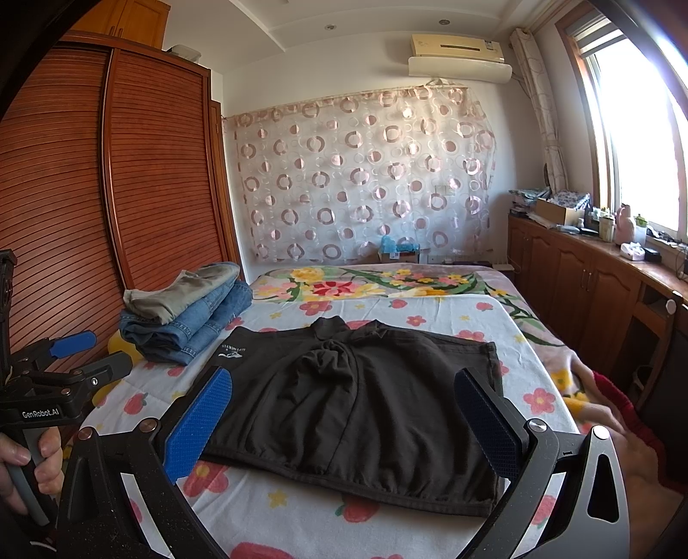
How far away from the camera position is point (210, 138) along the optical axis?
1.170 m

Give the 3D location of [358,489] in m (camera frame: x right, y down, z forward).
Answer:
(0.014, 0.144, 0.168)

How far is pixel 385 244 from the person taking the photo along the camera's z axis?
202.8cm

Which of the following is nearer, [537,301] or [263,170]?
[537,301]

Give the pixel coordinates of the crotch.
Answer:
[329,357]

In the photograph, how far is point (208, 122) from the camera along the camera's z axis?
3.672 feet

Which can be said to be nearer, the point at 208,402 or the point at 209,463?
the point at 208,402

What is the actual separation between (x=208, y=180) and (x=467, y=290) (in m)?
1.383

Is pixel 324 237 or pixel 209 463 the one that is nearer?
pixel 209 463

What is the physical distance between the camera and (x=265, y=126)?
1886mm

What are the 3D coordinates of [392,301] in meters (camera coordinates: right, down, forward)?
(0.093, 0.005, 0.476)

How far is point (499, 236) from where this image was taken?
6.004ft

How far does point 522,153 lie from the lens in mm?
1539

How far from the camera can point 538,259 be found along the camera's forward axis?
140.6 centimetres

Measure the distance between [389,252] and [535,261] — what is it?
1.069m

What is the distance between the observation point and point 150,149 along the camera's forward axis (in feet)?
2.613

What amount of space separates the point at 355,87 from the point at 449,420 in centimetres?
227.2

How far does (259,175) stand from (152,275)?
1.490 metres
